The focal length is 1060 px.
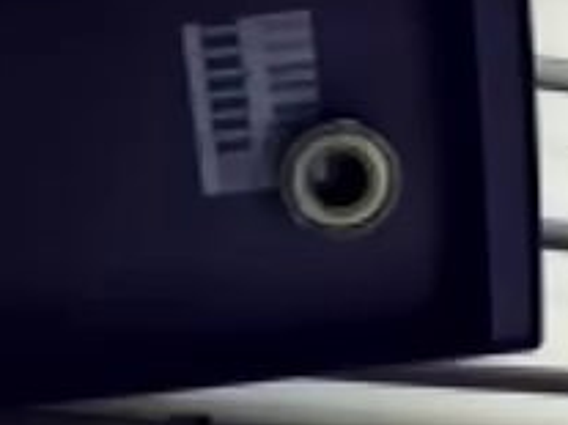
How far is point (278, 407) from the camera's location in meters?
0.336

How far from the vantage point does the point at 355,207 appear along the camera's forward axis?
0.297 meters

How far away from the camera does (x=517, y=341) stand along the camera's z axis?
0.976 feet

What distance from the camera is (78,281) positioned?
0.313 meters

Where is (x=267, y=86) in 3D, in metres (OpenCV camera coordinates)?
(-0.005, -0.036, 0.297)

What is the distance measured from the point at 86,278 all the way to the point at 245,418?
0.071 metres

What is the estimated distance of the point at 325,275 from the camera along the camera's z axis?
313 mm

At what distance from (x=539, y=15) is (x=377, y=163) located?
6.6cm

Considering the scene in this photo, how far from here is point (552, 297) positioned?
32.7 centimetres

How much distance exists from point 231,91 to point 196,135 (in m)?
0.016

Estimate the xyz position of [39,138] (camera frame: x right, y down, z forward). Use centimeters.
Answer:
(-7.1, -2.2, 30.1)

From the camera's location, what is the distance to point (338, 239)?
12.22 inches

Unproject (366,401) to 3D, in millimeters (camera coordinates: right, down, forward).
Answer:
(27, 61, 336)

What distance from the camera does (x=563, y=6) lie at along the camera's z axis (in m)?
0.299

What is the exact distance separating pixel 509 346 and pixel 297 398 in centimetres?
7.5

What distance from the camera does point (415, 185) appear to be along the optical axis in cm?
30.7

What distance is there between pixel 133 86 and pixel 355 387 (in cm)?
11.9
